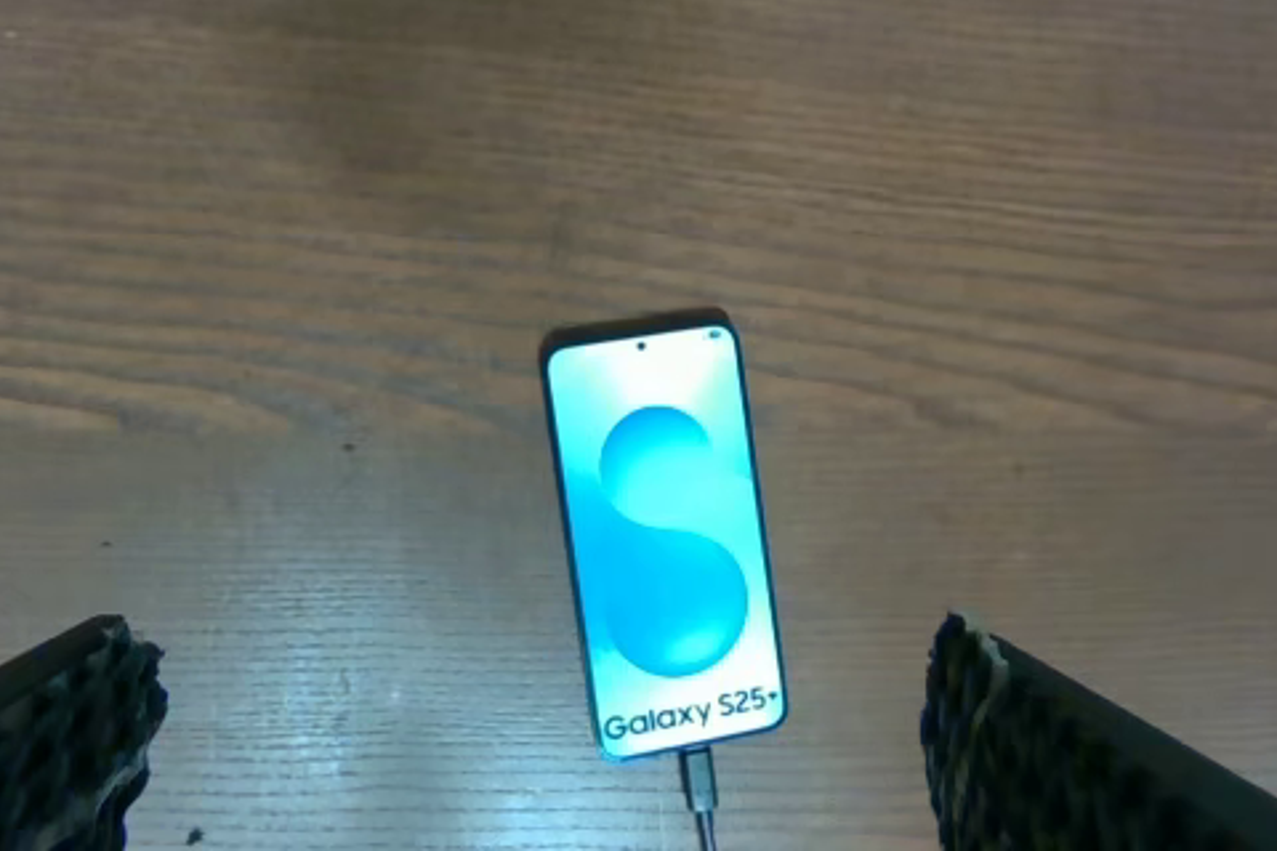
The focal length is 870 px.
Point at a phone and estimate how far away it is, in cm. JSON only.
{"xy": [645, 397], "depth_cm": 31.9}
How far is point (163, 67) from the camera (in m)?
0.302
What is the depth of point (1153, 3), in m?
0.361
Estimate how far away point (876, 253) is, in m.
0.342
